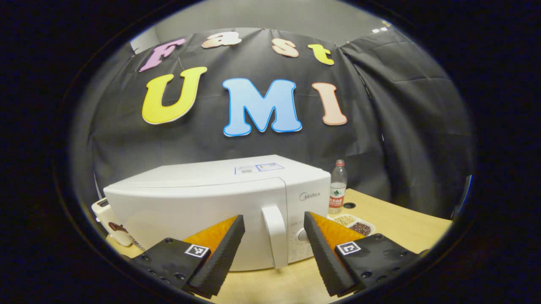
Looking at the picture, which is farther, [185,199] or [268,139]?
[268,139]

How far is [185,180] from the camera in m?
0.18

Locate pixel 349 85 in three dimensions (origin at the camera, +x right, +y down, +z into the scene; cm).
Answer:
(58.2, -58.2, 75.4)

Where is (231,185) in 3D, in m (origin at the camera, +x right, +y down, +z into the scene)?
(-0.049, 0.044, 0.160)

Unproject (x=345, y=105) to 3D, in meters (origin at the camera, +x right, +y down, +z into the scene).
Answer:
(0.473, -0.357, 0.717)

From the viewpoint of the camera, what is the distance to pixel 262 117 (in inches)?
22.49

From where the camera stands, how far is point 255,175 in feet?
0.64

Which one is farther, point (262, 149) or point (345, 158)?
point (345, 158)

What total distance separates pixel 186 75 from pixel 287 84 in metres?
0.53

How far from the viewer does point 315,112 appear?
2.142 ft

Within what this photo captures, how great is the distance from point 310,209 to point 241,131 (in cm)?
45.9

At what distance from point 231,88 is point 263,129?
27.2cm

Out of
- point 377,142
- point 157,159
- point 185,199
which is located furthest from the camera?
point 377,142

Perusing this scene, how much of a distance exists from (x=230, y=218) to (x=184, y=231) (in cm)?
9.3

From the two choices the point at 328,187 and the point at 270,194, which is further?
the point at 328,187

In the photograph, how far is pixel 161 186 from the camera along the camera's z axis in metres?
0.15

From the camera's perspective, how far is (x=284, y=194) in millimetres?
161

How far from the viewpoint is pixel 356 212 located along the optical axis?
1.315 feet

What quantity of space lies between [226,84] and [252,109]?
0.19m

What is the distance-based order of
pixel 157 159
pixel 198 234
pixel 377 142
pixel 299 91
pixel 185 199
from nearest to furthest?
1. pixel 198 234
2. pixel 185 199
3. pixel 157 159
4. pixel 299 91
5. pixel 377 142

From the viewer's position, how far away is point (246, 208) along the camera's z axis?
0.500 feet

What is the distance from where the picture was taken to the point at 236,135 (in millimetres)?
543

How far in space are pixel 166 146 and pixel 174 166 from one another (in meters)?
0.20
